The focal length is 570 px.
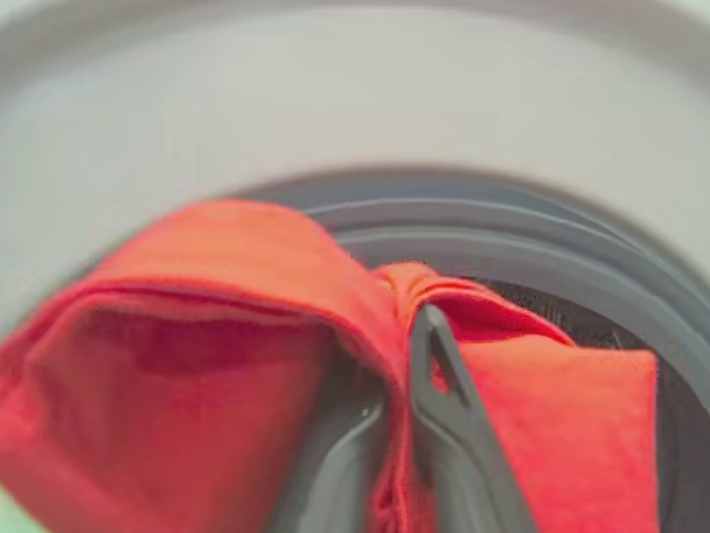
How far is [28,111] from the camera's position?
0.470 ft

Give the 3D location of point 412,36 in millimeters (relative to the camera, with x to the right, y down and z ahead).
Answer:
(15, -61, 149)

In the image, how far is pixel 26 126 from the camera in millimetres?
144

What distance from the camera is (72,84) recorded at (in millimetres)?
142

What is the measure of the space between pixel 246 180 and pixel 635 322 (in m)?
0.123

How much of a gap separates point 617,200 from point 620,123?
0.90 inches

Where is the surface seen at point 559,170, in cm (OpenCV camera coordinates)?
(5.9, -2.8, 16.3)

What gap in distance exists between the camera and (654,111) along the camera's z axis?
163 millimetres

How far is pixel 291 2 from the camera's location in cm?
14.3

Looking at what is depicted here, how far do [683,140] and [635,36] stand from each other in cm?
3.5

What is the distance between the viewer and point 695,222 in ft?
0.572

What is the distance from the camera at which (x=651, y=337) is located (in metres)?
0.178

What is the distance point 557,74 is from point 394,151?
5.2 cm

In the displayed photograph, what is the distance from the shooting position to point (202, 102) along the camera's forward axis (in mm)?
147

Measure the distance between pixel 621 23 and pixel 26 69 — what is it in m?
0.156

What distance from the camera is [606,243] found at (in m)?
0.168

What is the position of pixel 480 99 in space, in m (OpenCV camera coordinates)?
(0.034, -0.046, 0.155)
